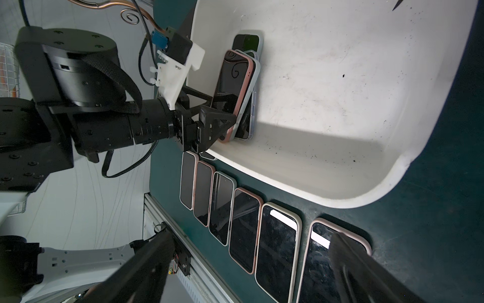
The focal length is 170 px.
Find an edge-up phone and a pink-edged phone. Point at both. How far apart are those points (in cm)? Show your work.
Edge-up phone: at (318, 289), depth ≈ 24.8 cm
Pink-edged phone: at (205, 171), depth ≈ 43.1 cm
Offset across the image ≈ 25.0 cm
Depth offset = 43.1 − 24.8 = 18.3 cm
Straight-line distance = √(offset across the image² + depth offset²) = √(25.0² + 18.3²) = 31.0 cm
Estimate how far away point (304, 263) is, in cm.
26.1
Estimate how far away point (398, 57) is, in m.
0.19
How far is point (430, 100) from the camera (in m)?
0.13
